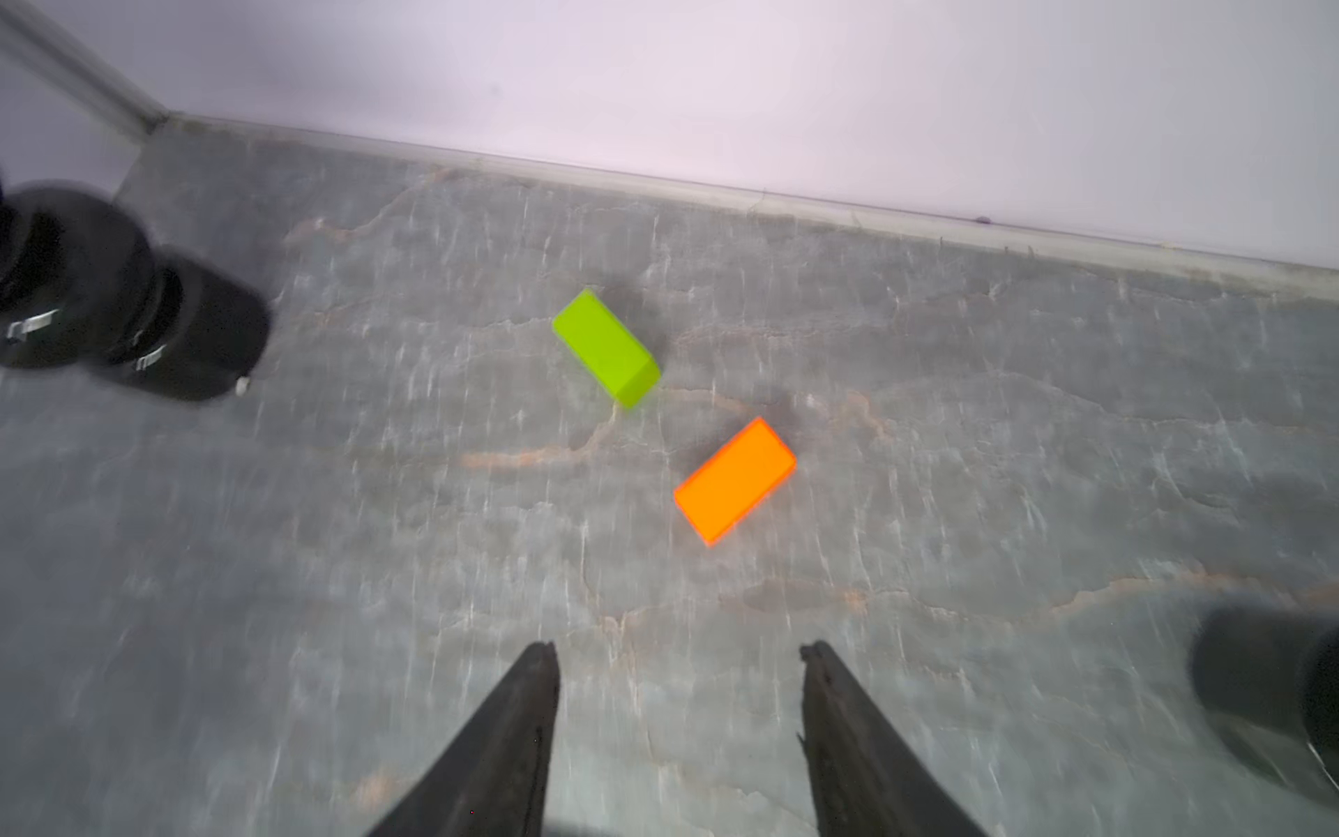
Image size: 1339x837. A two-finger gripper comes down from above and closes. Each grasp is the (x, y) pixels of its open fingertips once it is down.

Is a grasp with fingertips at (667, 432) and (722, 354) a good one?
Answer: No

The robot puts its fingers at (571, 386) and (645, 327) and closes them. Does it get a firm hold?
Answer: Yes

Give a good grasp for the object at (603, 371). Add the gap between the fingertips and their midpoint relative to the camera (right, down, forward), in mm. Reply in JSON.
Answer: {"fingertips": [[580, 390], [640, 329]], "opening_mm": 52, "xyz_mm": [-37, -29, 292]}

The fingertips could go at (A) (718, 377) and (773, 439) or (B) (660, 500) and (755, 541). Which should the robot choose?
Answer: B

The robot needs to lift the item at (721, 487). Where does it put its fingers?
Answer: [[704, 447], [766, 527]]

